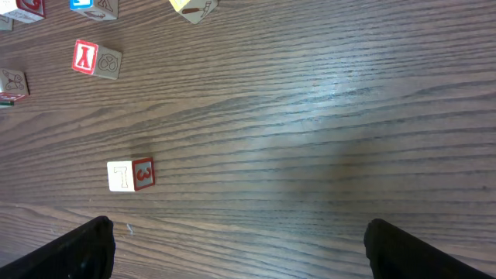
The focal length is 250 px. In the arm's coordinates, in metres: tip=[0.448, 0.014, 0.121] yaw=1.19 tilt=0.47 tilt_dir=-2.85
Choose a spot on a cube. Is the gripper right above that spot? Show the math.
Cube: at (132, 173)
Spot straight below the gripper: (291, 169)
Gap right in the picture ≈ -0.143 m
Gap up in the picture ≈ -0.008 m
Picture right, in the arm's axes = (cos(yaw), sin(yaw)) = (cos(1.19), sin(1.19)) = (0.372, 0.928)
Picture up, in the arm's axes = (-sin(yaw), cos(yaw)) = (-0.928, 0.372)
Move = gap right * picture right + gap up * picture up = -0.143 * (0.372, 0.928) + (-0.008) * (-0.928, 0.372) = (-0.046, -0.136) m
Goal = tip + move = (0.448, 0.014) + (-0.046, -0.136) = (0.402, -0.122) m
Distance to move = sqrt((-0.046)^2 + (-0.136)^2) = 0.144 m
Lined up (within 0.02 m)? 0.144 >= 0.02, so no
